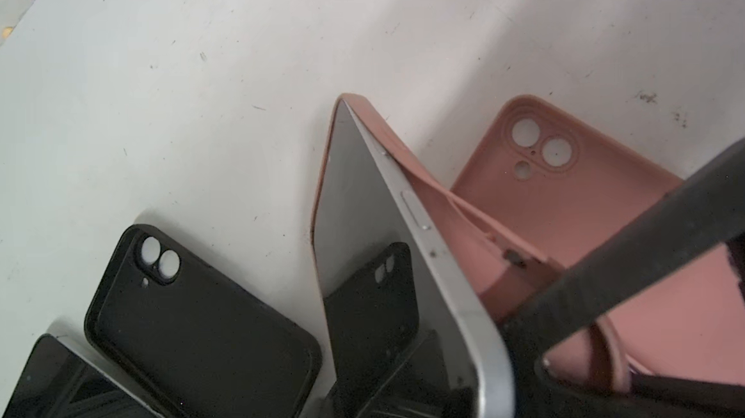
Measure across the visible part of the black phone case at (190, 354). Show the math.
True size: about 7.7 cm
Edge pixels: (158, 402), (239, 286)
Apparent size = sqrt((239 - 158)^2 + (402 - 286)^2) = 141 px
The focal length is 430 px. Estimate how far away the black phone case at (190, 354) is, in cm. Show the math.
Distance from the camera = focal length * true size / apparent size = 430 * 7.7 / 141 = 23.5 cm
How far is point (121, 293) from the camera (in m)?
0.267
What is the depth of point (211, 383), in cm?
23.7
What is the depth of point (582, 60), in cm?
22.2
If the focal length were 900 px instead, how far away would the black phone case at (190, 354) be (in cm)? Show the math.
Distance from the camera = focal length * true size / apparent size = 900 * 7.7 / 141 = 49.1 cm
